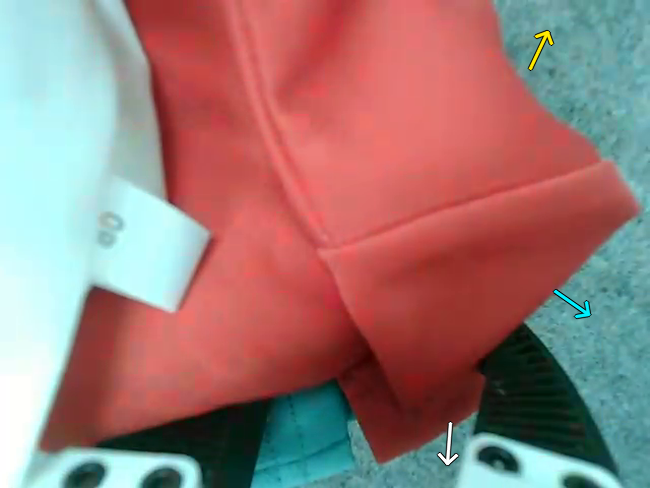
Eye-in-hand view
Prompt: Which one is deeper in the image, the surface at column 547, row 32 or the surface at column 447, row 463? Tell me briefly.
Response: That would be the surface at column 447, row 463.

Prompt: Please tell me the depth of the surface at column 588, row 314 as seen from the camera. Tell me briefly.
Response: The surface at column 588, row 314 sits about 13.3 cm away.

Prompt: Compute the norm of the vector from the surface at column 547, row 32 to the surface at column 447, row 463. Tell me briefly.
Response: Straight line: 12.4 cm.

